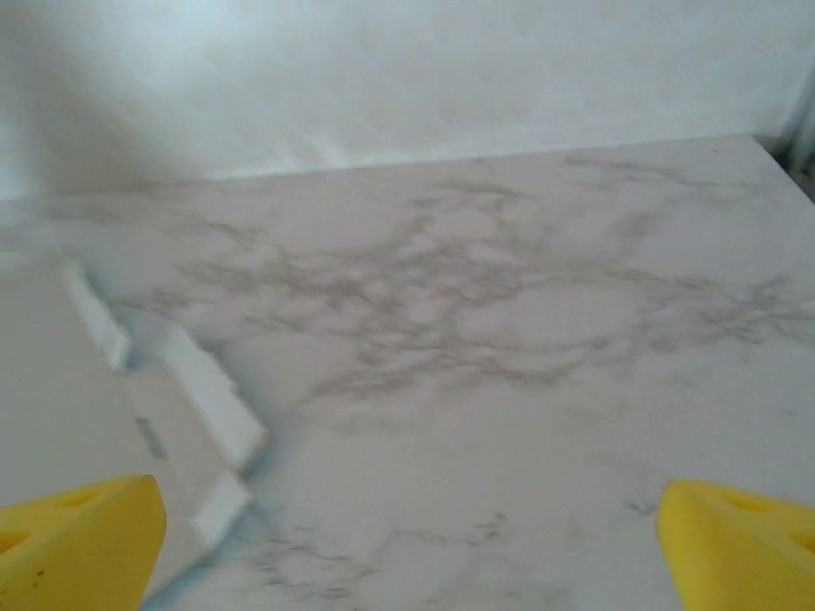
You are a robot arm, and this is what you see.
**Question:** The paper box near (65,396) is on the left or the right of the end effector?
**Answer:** left

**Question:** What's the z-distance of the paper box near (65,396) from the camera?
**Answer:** 33.8 centimeters

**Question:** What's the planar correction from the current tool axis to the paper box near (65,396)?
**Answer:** 23.6 centimeters left / 12.3 centimeters down

